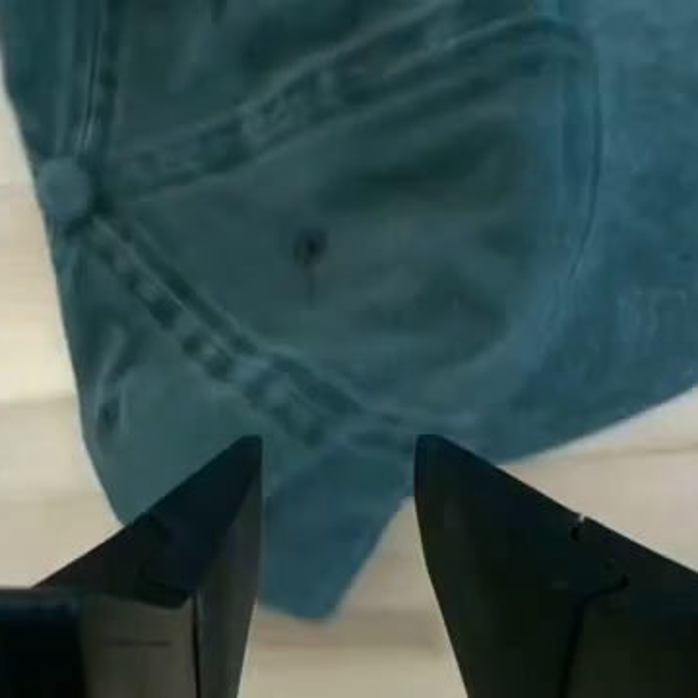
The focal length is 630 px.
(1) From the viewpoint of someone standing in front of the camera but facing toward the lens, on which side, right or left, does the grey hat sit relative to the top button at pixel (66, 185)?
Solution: left
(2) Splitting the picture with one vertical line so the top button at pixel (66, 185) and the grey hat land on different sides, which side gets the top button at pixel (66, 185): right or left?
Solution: left
